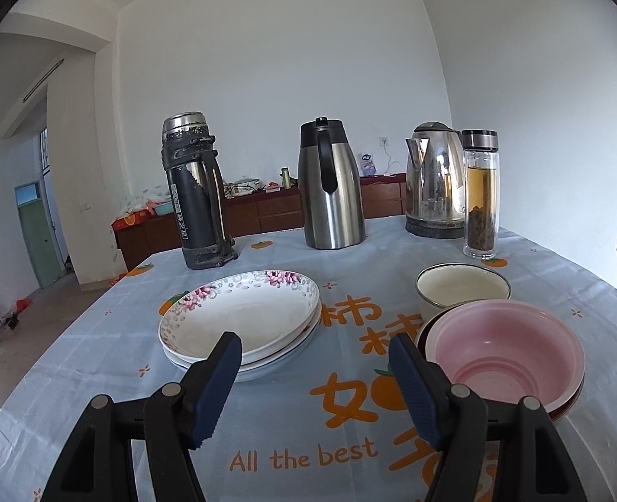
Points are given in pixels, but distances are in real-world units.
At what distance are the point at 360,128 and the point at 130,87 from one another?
8.737 ft

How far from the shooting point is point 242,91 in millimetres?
2228

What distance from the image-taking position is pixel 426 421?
66mm

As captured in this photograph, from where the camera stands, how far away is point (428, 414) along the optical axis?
0.065m

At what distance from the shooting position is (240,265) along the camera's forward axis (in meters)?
0.522

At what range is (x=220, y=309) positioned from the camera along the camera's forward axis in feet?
1.046

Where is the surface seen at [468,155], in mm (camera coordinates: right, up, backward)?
(263, 162, -365)

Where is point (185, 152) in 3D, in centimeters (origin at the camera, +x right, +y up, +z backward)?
(-24.1, 19.5, -46.0)

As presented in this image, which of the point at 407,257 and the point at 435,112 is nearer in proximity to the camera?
the point at 407,257

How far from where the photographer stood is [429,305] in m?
0.226

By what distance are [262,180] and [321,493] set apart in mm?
2582

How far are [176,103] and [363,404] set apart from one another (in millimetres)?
3020

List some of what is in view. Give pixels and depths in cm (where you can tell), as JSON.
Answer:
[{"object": "white enamel bowl", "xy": [462, 286], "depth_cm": 25.3}, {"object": "steel carafe", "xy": [333, 184], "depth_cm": 45.7}, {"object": "electric kettle", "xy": [435, 180], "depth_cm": 50.1}, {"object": "glass tea bottle", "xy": [480, 193]}, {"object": "pink bowl", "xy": [506, 351], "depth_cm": 14.9}, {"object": "black thermos", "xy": [196, 193], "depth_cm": 49.0}]

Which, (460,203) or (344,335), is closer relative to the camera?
(344,335)

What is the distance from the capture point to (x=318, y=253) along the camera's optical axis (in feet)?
1.705

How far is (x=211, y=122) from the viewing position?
232.1 cm

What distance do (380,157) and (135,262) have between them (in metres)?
2.696

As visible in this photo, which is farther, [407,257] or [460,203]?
[460,203]
